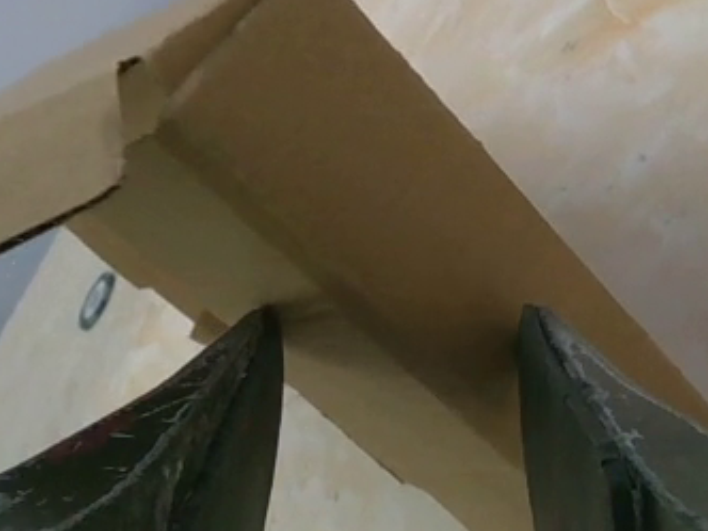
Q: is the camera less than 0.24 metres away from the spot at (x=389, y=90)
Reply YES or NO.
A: YES.
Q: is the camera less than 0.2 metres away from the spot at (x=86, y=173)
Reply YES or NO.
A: YES.
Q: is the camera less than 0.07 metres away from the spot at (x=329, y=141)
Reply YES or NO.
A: NO.
